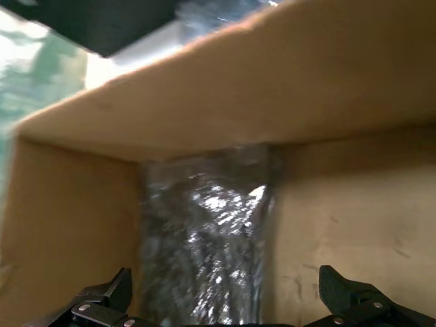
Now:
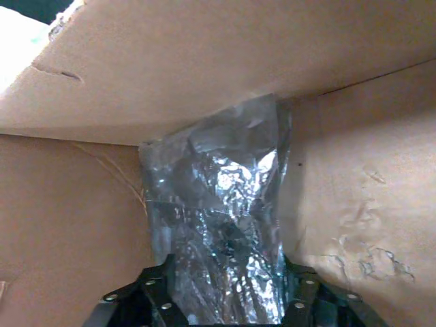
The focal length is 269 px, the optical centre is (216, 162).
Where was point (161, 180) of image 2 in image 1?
[157, 196]
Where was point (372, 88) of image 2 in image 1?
[338, 146]
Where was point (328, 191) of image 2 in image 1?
[295, 224]
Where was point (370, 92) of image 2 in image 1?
[337, 149]
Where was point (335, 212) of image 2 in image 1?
[299, 241]
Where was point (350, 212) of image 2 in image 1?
[311, 242]
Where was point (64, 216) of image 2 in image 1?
[69, 214]
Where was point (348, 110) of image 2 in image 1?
[318, 160]
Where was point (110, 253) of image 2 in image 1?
[101, 253]
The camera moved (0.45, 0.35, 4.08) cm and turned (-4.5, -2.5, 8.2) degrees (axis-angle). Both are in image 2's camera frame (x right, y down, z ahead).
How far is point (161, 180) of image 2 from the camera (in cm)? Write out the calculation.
Same point in image 1: (157, 196)
Lens distortion: small
Without the rotation = (157, 196) rotated by (4.5, 2.5, -8.2) degrees = (173, 182)
Parallax in x = 173 - 161 = 12 px
Pixels from centre = 173 - 216 = -43 px
Depth = (focal length * move right - pixels from centre * move ahead) / parallax = (269 * 0.45 - (-43) * 4.08) / 12 = (121.05 - (-175.44)) / 12 = 296.49 / 12 = 24.7 cm
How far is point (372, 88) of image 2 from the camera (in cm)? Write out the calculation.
Same point in image 1: (338, 146)
Lens distortion: small
Without the rotation = (338, 146) rotated by (4.5, 2.5, -8.2) degrees = (349, 105)
Parallax in x = 349 - 372 = -23 px
Pixels from centre = 349 - 216 = 133 px
Depth = (focal length * move right - pixels from centre * move ahead) / parallax = (269 * 0.45 - 133 * 4.08) / (-23) = (121.05 - 542.64) / (-23) = -421.59 / (-23) = 18.3 cm
